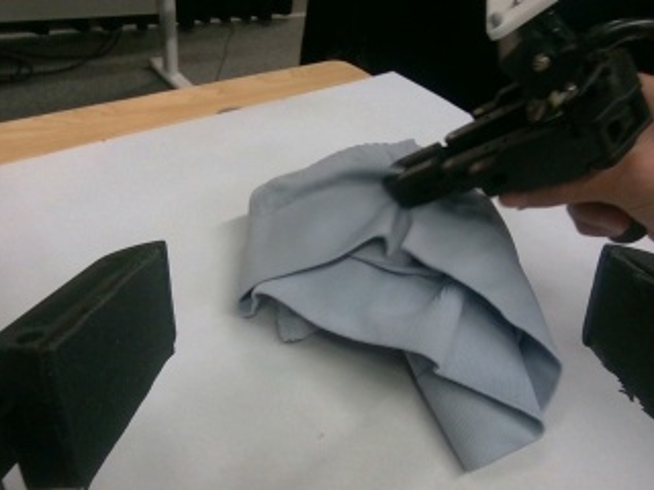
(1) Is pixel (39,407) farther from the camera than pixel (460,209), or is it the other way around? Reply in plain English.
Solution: The farther one is pixel (460,209).
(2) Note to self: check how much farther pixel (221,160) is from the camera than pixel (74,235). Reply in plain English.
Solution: The gap is 9.4 centimetres.
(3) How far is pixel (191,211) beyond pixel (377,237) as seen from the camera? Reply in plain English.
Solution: Around 7.9 centimetres deeper.
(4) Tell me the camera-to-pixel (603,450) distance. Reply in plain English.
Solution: Approximately 25.8 centimetres.
